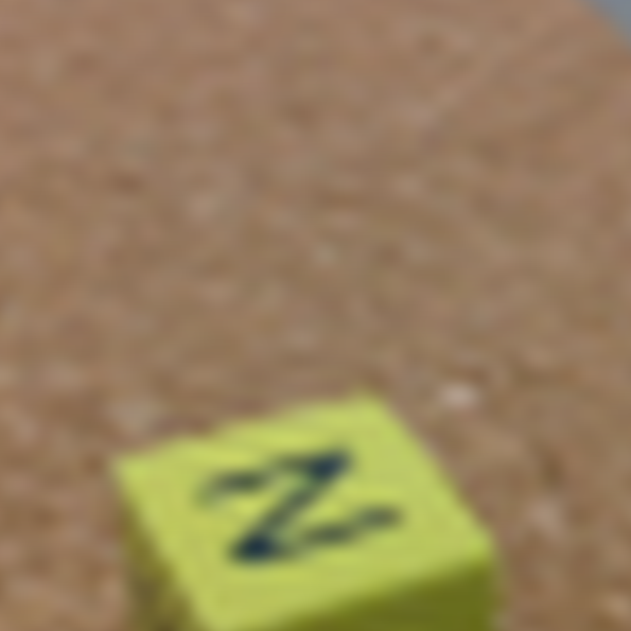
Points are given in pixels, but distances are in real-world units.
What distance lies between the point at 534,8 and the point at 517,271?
107 mm

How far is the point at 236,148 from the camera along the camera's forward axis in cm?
35.8

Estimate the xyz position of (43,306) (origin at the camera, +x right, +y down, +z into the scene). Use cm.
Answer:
(-4.6, -0.1, 31.4)

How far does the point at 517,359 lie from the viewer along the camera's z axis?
0.299 m

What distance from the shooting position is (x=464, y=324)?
1.010 ft

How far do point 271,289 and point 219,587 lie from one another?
0.119 meters

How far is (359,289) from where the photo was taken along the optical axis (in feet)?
1.041

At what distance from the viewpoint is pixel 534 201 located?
1.118ft

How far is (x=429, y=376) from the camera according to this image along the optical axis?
0.970 ft

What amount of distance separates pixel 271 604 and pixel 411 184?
0.517 ft

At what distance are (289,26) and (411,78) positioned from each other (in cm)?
3.5

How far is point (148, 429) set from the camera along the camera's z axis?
285 mm

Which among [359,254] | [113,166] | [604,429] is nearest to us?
[604,429]

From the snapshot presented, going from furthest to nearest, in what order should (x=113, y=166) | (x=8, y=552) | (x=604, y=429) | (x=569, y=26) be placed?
(x=569, y=26) > (x=113, y=166) > (x=604, y=429) > (x=8, y=552)

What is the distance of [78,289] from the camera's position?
1.045ft

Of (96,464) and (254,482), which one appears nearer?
(254,482)

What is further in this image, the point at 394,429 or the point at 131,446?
the point at 131,446

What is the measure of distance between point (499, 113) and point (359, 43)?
42 mm

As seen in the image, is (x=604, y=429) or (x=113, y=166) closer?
(x=604, y=429)

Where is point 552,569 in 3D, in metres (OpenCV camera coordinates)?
(0.033, 0.036, 0.256)

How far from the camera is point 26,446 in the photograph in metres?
0.282

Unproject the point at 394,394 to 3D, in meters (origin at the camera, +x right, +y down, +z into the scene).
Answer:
(0.012, 0.013, 0.291)

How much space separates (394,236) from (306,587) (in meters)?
0.136
